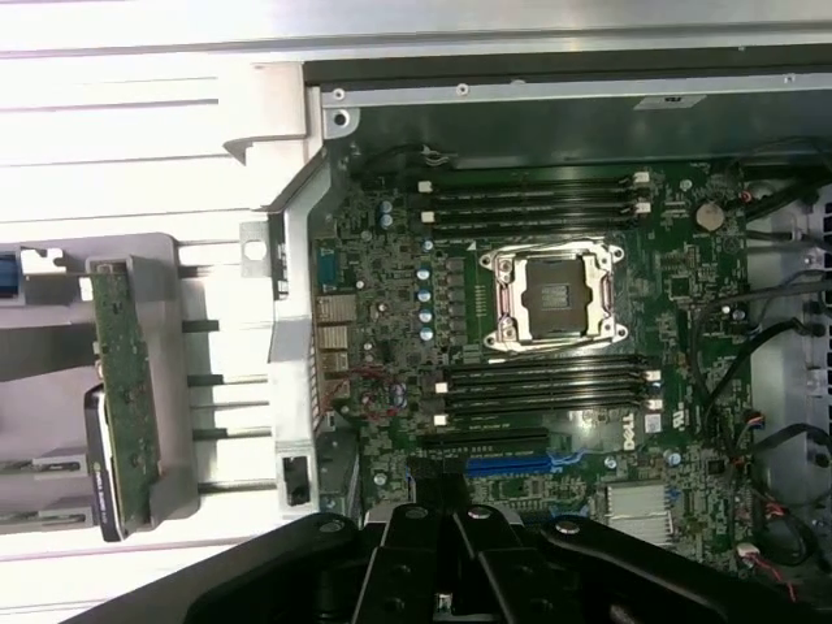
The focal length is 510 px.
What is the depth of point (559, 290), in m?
0.359
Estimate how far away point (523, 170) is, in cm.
35.5
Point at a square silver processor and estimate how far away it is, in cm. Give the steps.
Pixel: (553, 289)
Endpoints: (496, 299), (611, 293)
Span in pixels = √((611 - 496)² + (299 - 293)²) = 115 px
Actual span ≈ 8.2 cm
Depth = focal length · actual span / span in pixels = 510 · 8.2 / 115 = 36.4 cm
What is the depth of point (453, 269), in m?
0.354
